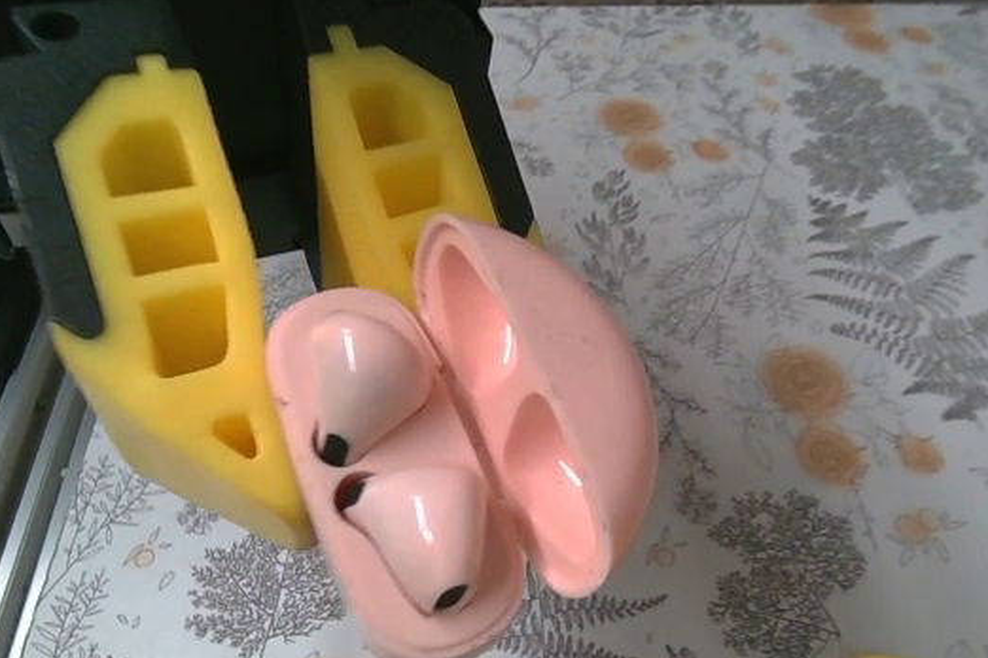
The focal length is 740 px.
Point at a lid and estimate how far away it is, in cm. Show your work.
Pixel: (563, 390)
Edges: (474, 224), (627, 547)
Size in pixels = sqrt((627 - 474)^2 + (547 - 224)^2) = 357 px
Actual size: about 3.9 cm
Depth = focal length * actual size / size in pixels = 740 * 3.9 / 357 = 8.1 cm
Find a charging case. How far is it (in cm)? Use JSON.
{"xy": [411, 617], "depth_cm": 8.1}
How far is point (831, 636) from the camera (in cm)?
27.1
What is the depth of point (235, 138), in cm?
13.3
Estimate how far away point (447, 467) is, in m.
0.082
